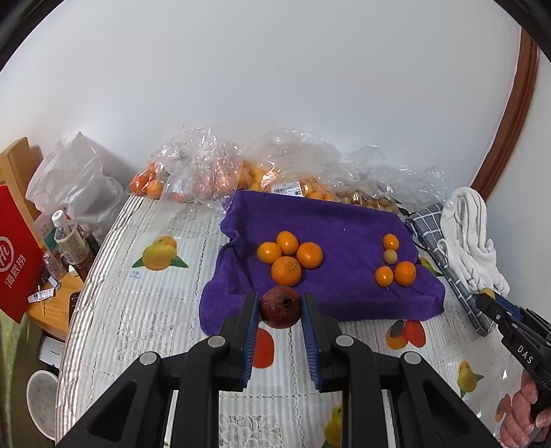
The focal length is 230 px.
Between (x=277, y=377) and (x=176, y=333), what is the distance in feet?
0.42

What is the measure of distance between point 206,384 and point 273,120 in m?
0.47

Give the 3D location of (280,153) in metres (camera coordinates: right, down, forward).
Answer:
(0.009, -0.134, 0.420)

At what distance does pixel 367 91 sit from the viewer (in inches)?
15.53

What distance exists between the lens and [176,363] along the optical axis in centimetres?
6.5

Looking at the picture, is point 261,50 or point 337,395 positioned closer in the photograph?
point 337,395

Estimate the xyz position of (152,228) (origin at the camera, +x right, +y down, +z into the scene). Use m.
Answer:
(-0.204, 0.005, 0.337)

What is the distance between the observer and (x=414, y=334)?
27.0 centimetres

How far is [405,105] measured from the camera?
0.41m

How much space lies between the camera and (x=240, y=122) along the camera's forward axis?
44.3cm

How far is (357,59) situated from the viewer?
347 mm

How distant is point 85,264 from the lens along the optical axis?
343mm

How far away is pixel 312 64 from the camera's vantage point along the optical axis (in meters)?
0.36

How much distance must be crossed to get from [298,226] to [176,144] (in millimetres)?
274

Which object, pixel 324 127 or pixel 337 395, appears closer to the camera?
pixel 337 395

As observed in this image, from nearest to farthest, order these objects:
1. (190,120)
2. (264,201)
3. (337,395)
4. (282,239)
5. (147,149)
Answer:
(337,395), (282,239), (264,201), (190,120), (147,149)

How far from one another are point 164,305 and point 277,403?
0.18 metres

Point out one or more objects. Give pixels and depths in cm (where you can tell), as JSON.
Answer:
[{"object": "small tan fruit", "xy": [390, 257], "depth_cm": 35.5}, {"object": "red bag", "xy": [11, 254]}, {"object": "purple towel", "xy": [342, 221], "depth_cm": 42.1}, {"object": "dark red fruit", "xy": [281, 306], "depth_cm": 10.8}]
